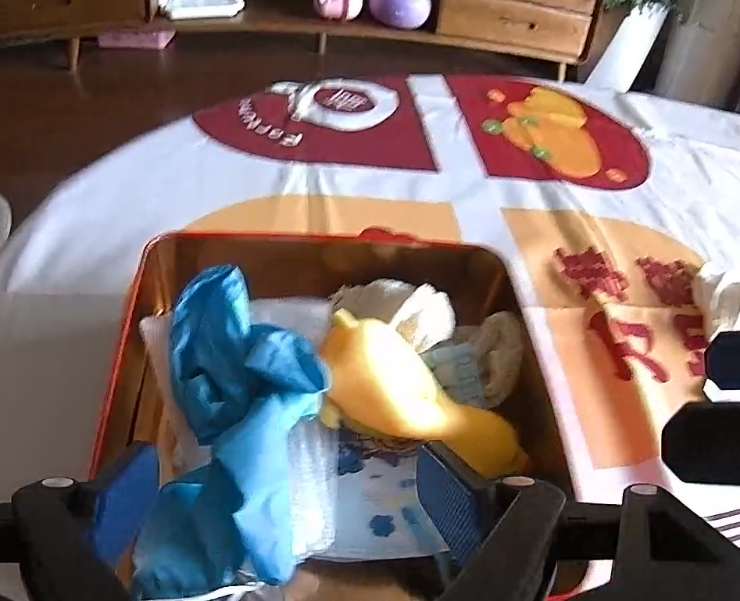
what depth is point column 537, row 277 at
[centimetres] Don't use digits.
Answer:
thirty-nine centimetres
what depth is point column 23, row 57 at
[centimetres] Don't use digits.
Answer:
one hundred fifty-nine centimetres
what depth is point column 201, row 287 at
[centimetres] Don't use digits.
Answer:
twenty-five centimetres
